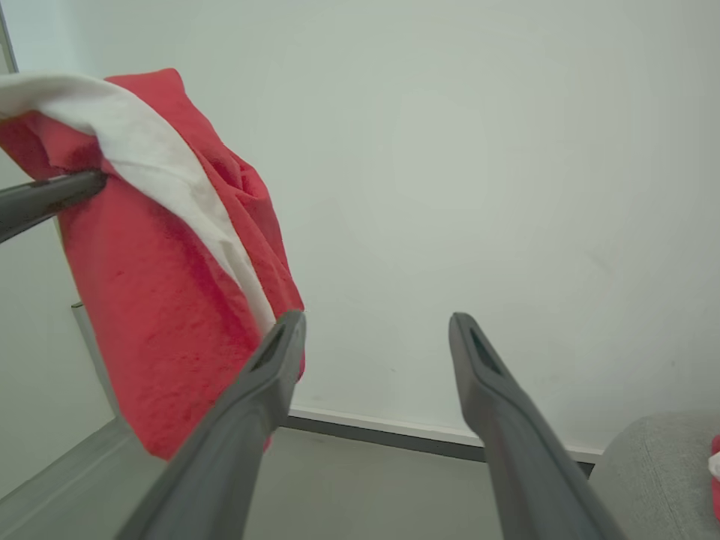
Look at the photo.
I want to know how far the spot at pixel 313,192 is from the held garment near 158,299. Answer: Approx. 53.9 cm.
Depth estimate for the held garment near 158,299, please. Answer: Approx. 17.4 cm.
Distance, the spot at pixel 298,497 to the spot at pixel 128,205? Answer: Approx. 70.3 cm.
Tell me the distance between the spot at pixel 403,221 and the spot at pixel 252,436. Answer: Approx. 58.4 cm.
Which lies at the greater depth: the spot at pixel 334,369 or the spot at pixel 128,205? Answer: The spot at pixel 334,369.
